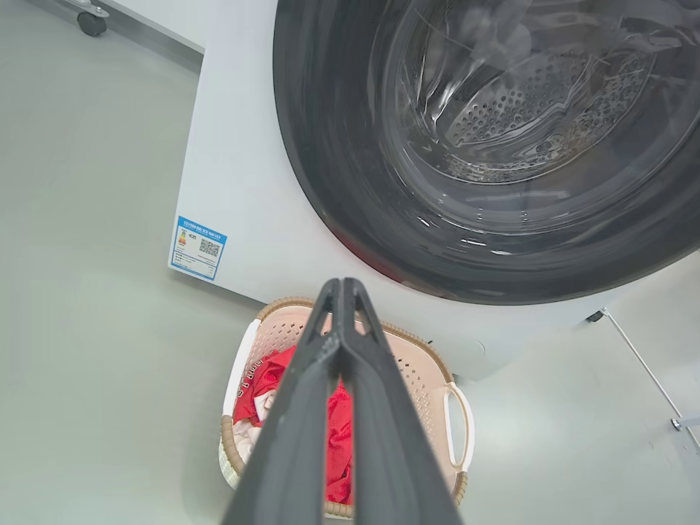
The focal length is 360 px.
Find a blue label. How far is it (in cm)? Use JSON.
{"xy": [198, 247], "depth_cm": 52.3}
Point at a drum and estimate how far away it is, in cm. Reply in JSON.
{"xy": [526, 102], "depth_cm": 36.0}
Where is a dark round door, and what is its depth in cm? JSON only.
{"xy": [321, 132], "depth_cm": 35.4}
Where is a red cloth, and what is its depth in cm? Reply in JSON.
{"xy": [262, 378], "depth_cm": 48.5}
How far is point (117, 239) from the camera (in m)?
0.58
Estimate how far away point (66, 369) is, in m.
0.44
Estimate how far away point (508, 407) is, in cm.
77.3
